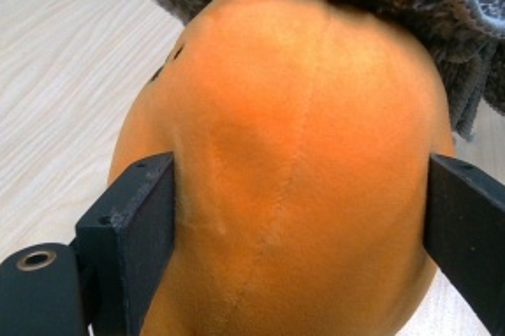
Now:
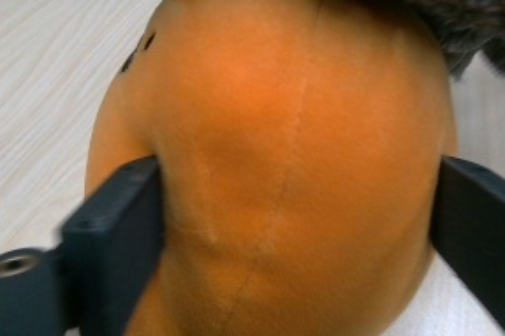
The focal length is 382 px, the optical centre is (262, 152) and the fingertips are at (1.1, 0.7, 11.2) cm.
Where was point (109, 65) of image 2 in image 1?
[120, 74]
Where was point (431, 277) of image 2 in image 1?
[430, 293]
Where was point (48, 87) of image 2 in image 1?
[59, 92]
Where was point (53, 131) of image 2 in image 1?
[63, 135]
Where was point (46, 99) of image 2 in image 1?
[57, 104]
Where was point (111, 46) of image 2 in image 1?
[123, 55]
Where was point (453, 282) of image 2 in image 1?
[448, 298]
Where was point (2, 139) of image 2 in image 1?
[12, 141]
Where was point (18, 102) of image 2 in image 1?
[29, 106]
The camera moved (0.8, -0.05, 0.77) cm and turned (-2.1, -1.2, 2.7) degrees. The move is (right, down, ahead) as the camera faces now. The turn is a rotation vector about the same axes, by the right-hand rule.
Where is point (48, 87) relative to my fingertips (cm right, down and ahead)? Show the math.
Match in image 1: (59, 92)
Lens distortion: small
Without the rotation = (59, 92) rotated by (2.1, 1.2, -2.7) degrees = (65, 88)
Parallax in x = 65 − 48 = 17 px
Pixels from centre = 65 − 262 = -197 px
Depth = (focal length × move right − pixels from centre × move ahead) / parallax = (382 × 0.8 − (-197) × 0.77) / 17 = (305.6 − (-151.69)) / 17 = 457.29 / 17 = 26.9 cm
Right of the camera = (x − centre x) × depth / focal length = (48 − 262) × 26.9 / 382 = -15.1 cm
Down from the camera = (y − centre y) × depth / focal length = (87 − 152) × 26.9 / 382 = -4.6 cm
From the fingertips = (right, down, depth) − fingertips = (-15.1, -4.6, 26.9) − (1.1, 0.7, 11.2) = (-16.2, -5.3, 15.7) cm
Is that point where the fingertips would close? no
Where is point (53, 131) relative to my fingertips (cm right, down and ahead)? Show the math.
Match in image 1: (63, 135)
Lens distortion: small
Without the rotation = (63, 135) rotated by (2.1, 1.2, -2.7) degrees = (72, 130)
Parallax in x = 72 − 53 = 19 px
Pixels from centre = 72 − 262 = -190 px
Depth = (focal length × move right − pixels from centre × move ahead) / parallax = (382 × 0.8 − (-190) × 0.77) / 19 = (305.6 − (-146.3)) / 19 = 451.9 / 19 = 23.8 cm
Right of the camera = (x − centre x) × depth / focal length = (53 − 262) × 23.8 / 382 = -13.0 cm
Down from the camera = (y − centre y) × depth / focal length = (131 − 152) × 23.8 / 382 = -1.3 cm
From the fingertips = (right, down, depth) − fingertips = (-13.0, -1.3, 23.8) − (1.1, 0.7, 11.2) = (-14.1, -2.0, 12.6) cm
Is that point where the fingertips would close? no
